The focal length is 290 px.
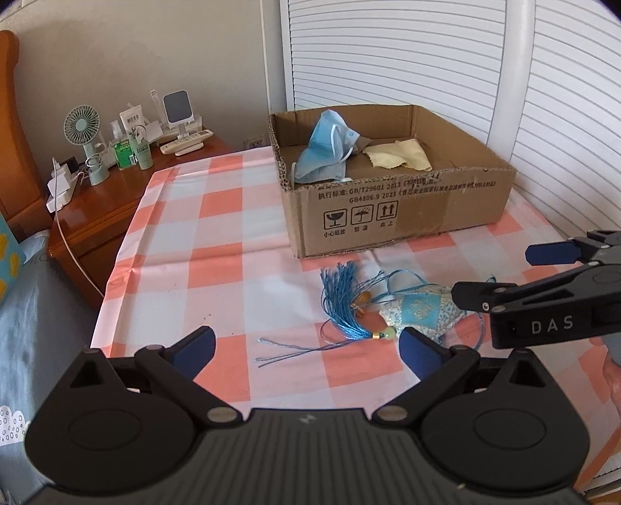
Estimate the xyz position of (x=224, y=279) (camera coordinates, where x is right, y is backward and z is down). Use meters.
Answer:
(-0.078, -0.264, 0.018)

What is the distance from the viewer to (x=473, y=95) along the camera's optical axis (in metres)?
0.41

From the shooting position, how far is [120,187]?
0.54m

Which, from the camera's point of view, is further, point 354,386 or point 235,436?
point 354,386

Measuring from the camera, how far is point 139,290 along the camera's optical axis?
25.5cm

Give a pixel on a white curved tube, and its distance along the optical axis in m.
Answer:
[509,97], 0.328 m

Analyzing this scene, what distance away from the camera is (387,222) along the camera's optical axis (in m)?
0.26

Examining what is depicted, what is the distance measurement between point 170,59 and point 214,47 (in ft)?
0.49

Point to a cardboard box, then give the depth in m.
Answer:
(388,212), 0.252 m

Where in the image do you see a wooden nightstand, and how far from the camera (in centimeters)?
(117, 202), 49.8 centimeters

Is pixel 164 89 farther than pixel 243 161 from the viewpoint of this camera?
Yes

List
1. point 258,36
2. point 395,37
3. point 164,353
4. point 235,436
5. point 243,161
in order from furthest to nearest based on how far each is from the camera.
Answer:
point 258,36 > point 395,37 > point 243,161 > point 164,353 > point 235,436

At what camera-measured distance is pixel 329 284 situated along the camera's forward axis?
9.95 inches

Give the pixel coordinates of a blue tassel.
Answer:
(346, 299)

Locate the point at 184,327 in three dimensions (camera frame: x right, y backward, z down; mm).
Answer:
(-105, -228, 58)

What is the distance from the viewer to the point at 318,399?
18.3 cm

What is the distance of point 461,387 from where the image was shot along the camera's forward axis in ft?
0.24

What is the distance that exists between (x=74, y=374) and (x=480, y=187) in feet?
1.08

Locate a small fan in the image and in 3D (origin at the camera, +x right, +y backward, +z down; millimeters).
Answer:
[84,128], at (-546, -495, -323)

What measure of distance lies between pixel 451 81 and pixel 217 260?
0.54 meters

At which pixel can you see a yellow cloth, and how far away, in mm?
(400, 155), 381 mm

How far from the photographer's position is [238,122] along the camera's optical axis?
941 millimetres

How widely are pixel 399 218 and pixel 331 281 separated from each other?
0.09 metres
